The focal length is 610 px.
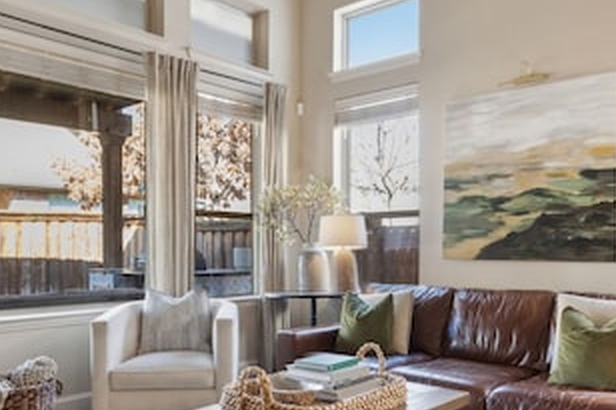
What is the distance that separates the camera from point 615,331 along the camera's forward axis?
3.05m

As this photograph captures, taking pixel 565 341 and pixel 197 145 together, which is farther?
pixel 197 145

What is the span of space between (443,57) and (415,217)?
122 centimetres

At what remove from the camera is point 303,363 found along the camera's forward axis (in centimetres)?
249

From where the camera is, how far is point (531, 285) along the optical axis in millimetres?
4104

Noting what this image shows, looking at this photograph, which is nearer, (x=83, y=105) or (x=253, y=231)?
(x=83, y=105)

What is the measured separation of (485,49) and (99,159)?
283 cm

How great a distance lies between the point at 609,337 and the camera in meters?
3.04

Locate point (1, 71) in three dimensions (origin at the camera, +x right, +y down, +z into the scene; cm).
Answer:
(-187, -81, 382)

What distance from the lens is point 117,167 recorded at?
173 inches

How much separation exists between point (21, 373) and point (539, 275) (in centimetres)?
321

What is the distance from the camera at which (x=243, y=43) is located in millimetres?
5387

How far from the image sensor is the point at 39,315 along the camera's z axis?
3.81 metres

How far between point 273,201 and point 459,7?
2036mm

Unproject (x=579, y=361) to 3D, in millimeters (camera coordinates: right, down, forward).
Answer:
(1371, 792, 3054)

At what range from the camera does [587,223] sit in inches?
152

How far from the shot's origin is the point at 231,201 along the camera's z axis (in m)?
5.13

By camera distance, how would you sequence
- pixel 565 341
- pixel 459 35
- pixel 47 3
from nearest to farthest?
pixel 565 341, pixel 47 3, pixel 459 35

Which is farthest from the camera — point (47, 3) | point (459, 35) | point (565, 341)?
point (459, 35)

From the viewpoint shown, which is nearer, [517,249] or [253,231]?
[517,249]

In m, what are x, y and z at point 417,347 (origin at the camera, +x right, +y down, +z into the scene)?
(0.73, 0.96, 4.08)

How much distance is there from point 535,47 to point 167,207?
2763 millimetres

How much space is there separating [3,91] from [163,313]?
170 centimetres
